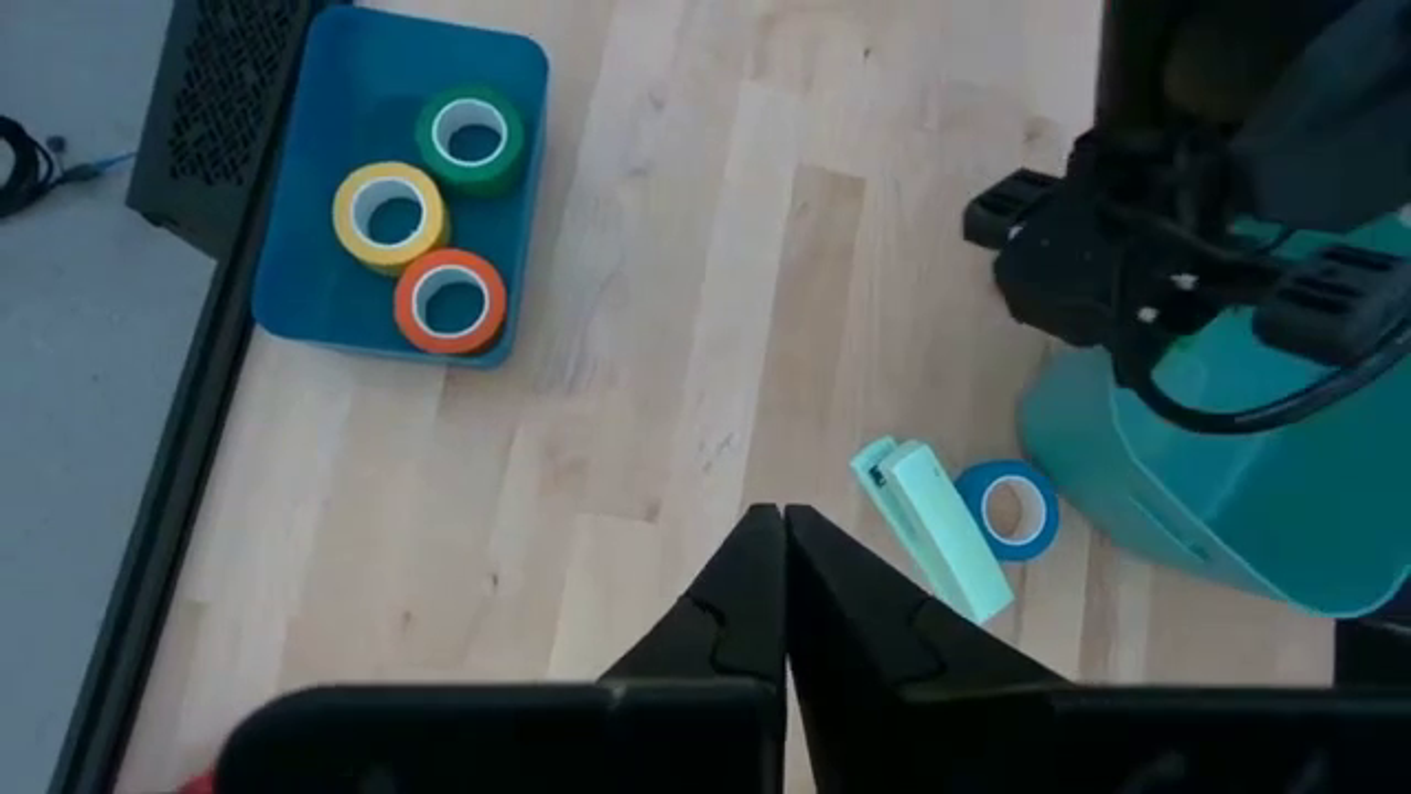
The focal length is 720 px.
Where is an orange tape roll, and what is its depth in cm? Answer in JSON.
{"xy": [448, 265], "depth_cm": 40.6}
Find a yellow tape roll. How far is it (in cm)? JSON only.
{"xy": [384, 184], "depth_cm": 41.0}
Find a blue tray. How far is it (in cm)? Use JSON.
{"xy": [384, 58], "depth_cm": 41.8}
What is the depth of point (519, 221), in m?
0.440
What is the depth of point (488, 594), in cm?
41.0
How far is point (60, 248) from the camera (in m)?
1.177
